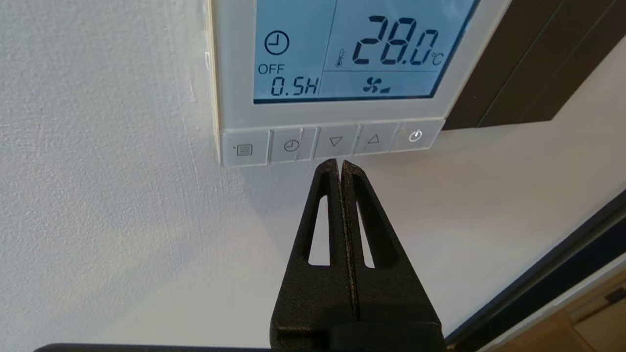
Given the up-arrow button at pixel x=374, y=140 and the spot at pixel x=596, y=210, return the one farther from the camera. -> The spot at pixel x=596, y=210
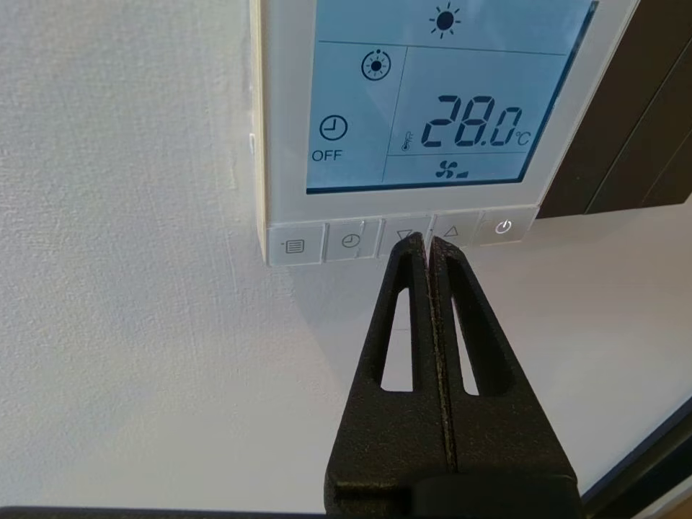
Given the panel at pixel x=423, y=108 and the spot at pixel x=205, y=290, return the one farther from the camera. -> The spot at pixel x=205, y=290
